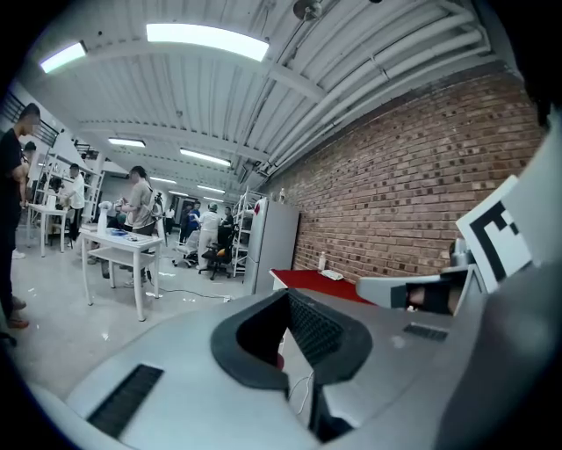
[request] Which has the lower depth value, the point at (315, 190) or the point at (362, 154)?
[reply] the point at (362, 154)
[request] the camera and the point at (285, 273) more than 2 m apart? (yes/no)
[reply] no
[request] Need to know the nearer one: the point at (222, 243) or the point at (310, 272).
[reply] the point at (310, 272)
